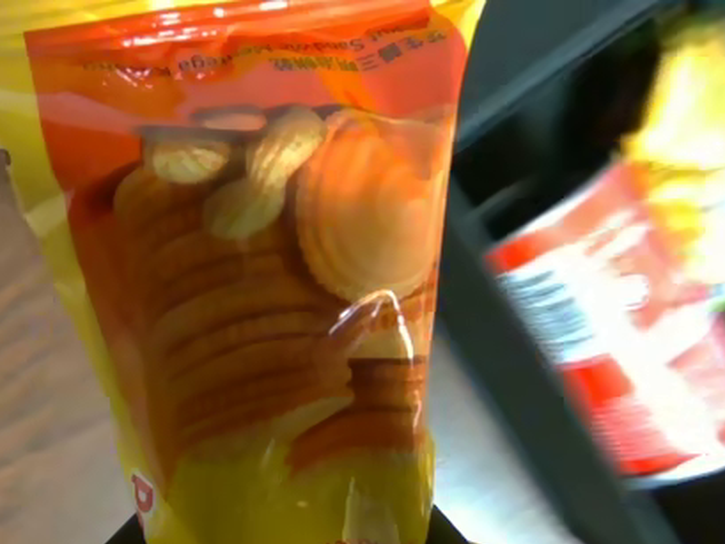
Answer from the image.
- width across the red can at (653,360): 5.2 centimetres
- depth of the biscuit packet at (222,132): 6.2 centimetres
